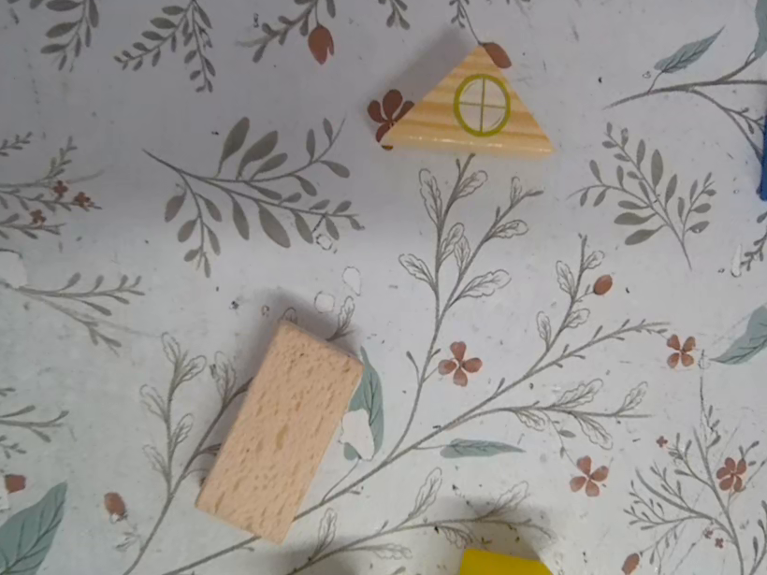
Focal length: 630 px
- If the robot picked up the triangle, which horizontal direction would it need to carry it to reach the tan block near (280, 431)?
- Left.
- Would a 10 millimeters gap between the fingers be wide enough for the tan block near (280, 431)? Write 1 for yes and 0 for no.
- 0
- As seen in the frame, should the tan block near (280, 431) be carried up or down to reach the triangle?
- Up.
